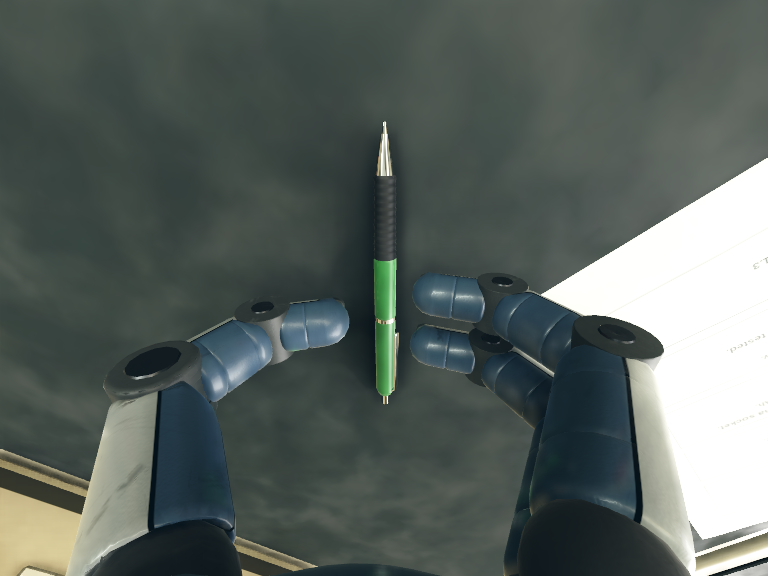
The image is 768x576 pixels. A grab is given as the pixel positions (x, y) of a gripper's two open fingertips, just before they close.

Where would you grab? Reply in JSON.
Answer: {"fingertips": [[352, 283], [417, 281]]}

